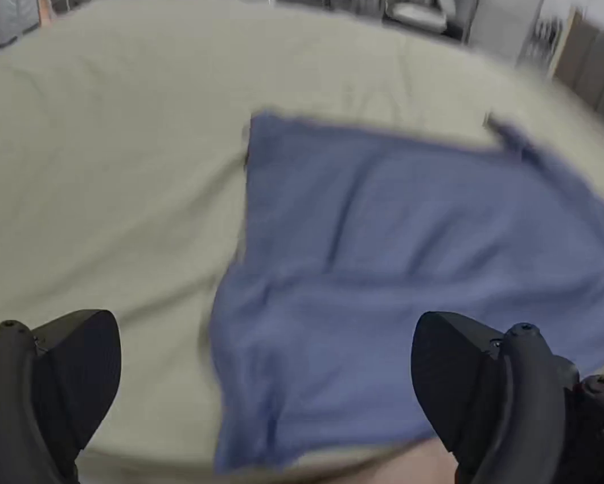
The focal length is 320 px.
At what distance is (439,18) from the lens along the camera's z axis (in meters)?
2.14

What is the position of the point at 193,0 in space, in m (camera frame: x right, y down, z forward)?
(-0.344, -0.766, 0.792)

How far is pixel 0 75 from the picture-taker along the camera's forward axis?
1.183 feet

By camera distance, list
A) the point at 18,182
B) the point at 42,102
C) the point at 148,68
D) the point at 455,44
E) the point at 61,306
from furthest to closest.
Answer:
the point at 455,44
the point at 148,68
the point at 42,102
the point at 18,182
the point at 61,306

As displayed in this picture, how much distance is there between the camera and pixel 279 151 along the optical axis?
0.35 m

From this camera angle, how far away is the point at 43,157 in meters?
0.28

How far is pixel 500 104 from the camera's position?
2.202 ft

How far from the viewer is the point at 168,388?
196mm

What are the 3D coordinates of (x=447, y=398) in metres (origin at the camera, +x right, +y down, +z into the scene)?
(0.043, 0.048, 0.085)

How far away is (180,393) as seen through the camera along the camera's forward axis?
0.20m

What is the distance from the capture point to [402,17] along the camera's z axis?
213.8cm

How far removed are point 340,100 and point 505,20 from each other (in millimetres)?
3210

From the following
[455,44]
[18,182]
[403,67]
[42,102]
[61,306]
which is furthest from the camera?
[455,44]

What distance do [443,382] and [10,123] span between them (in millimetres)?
513

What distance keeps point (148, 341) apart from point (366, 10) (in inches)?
163.77

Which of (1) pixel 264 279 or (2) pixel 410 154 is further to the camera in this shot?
(2) pixel 410 154

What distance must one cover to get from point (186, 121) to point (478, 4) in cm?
385.8

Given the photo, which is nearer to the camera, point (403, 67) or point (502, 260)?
point (502, 260)

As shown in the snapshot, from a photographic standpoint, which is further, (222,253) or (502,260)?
(502,260)

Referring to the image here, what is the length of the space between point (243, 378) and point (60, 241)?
0.623 feet

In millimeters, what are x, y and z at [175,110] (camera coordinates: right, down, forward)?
(-167, -168, 377)

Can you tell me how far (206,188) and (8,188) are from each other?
0.22m

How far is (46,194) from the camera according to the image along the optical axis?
0.823 ft
